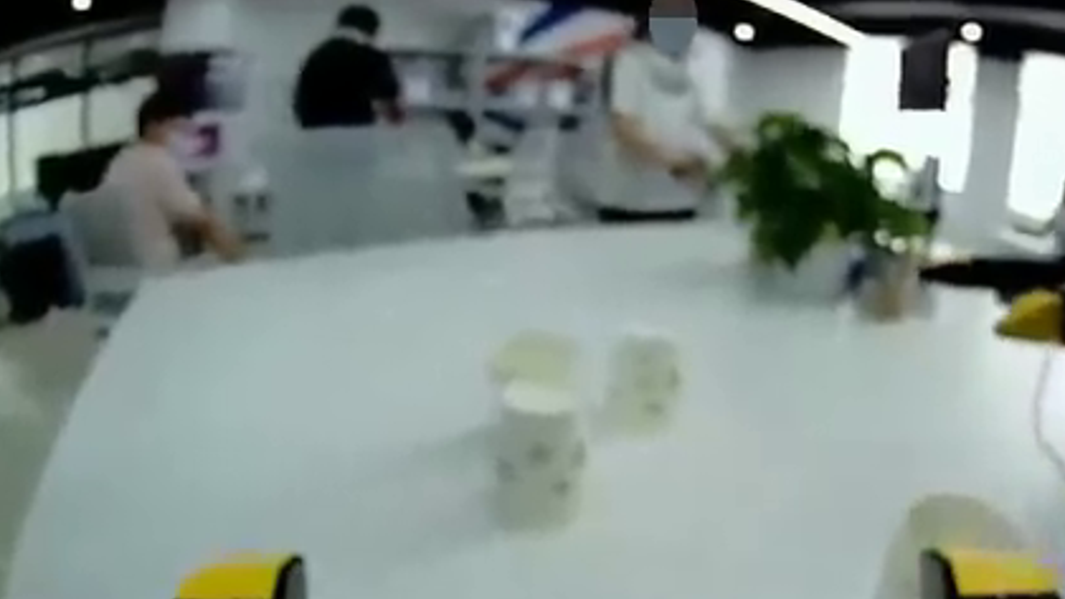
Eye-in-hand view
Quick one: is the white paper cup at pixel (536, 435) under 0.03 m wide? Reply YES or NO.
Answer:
NO
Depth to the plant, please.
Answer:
0.761 m from the camera.
